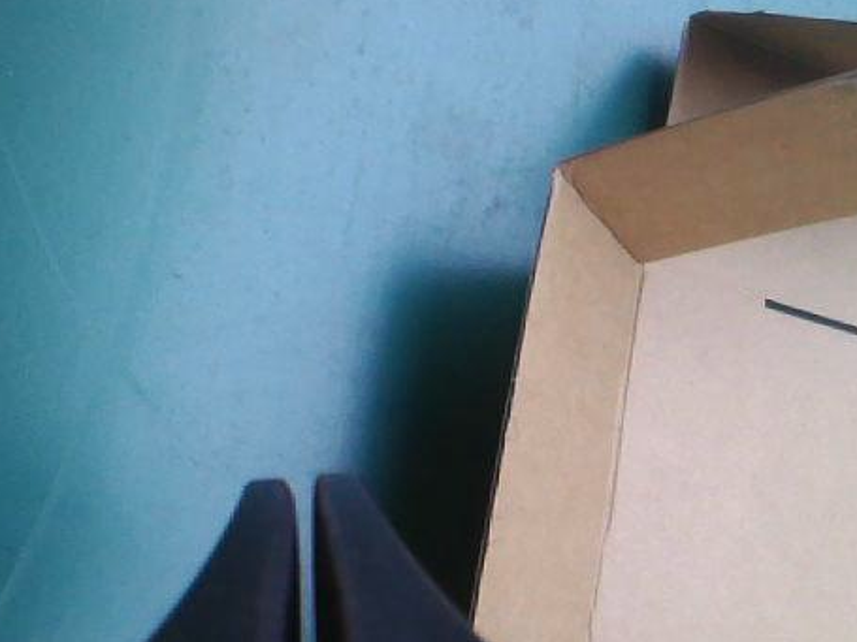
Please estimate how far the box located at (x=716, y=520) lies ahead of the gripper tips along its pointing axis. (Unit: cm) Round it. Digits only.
21
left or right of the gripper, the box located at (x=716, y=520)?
right
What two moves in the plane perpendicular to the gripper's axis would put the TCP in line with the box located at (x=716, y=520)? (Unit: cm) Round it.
right 17; down 14
